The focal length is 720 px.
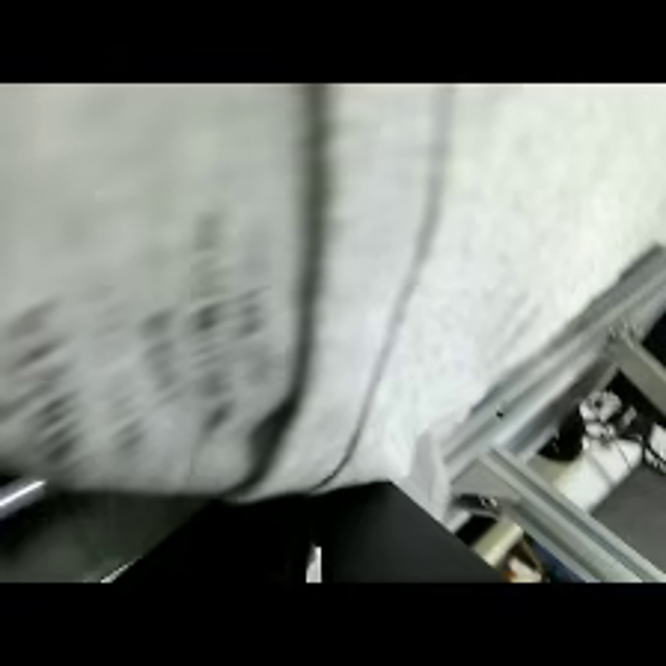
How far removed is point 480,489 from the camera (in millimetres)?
354

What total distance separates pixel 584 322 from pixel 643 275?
8.5cm

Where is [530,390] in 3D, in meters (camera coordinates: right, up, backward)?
(0.129, -0.027, -0.418)

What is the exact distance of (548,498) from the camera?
0.347m

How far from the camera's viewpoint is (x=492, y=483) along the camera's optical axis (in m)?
0.355

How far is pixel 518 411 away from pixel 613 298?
137mm

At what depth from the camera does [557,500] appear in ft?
1.139

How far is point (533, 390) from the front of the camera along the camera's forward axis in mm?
419

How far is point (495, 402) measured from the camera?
0.396m

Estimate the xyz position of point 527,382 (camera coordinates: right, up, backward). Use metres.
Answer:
(0.127, -0.022, -0.416)

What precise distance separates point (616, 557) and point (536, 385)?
0.116m

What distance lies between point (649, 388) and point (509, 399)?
113 millimetres

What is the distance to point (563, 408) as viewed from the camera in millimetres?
586

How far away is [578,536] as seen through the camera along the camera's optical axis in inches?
13.32

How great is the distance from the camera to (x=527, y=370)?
419 millimetres

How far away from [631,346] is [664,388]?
0.034 m

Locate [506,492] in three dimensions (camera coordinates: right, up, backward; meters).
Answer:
(0.097, -0.073, -0.351)
